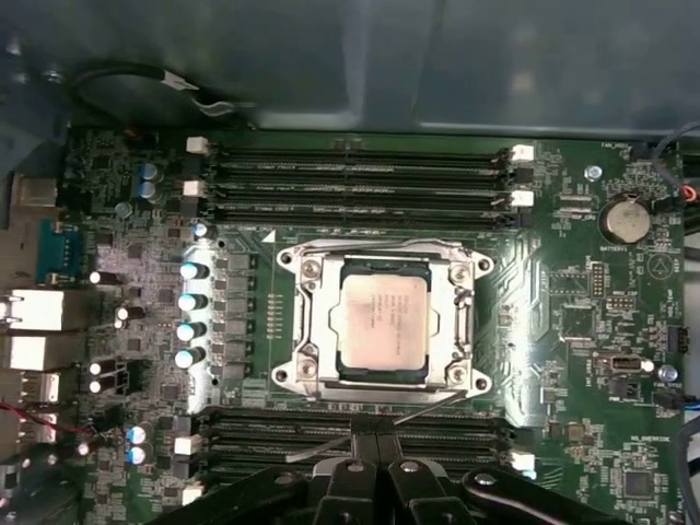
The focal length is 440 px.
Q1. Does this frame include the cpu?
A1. Yes.

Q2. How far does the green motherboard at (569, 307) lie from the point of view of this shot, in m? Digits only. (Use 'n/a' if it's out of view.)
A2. 0.21

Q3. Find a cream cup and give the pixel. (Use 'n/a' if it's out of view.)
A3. n/a

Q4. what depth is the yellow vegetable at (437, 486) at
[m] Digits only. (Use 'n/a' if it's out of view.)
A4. n/a

